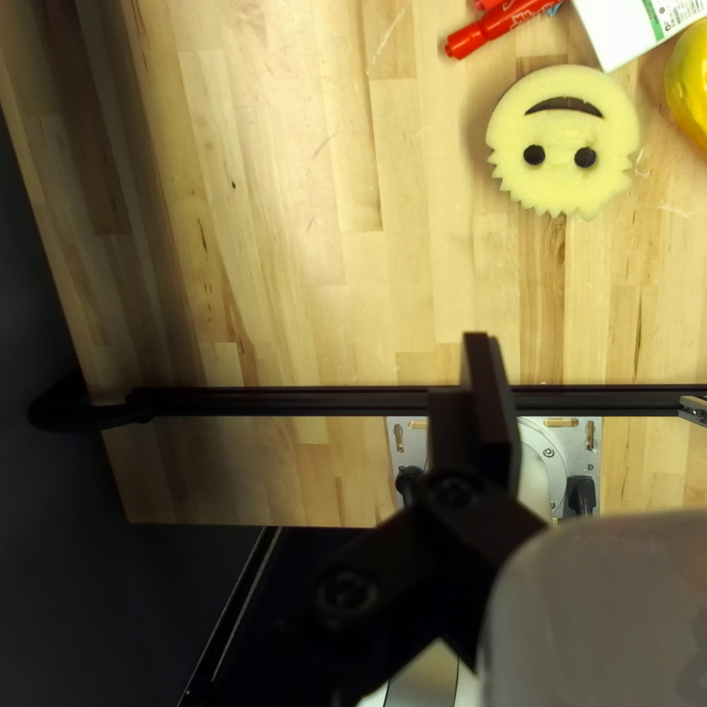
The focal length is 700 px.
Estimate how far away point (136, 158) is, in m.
0.55
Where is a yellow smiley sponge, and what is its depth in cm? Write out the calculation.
Position in the image: (563, 128)
Opposite edges: (553, 214), (571, 64)
Size in pixels = sqrt((571 - 553)**2 + (214 - 64)**2) = 151 px
Actual size ~ 9.7 cm
Depth = focal length * actual size / size in pixels = 700 * 9.7 / 151 = 45.0 cm
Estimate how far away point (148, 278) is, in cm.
59.8
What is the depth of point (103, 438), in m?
0.71
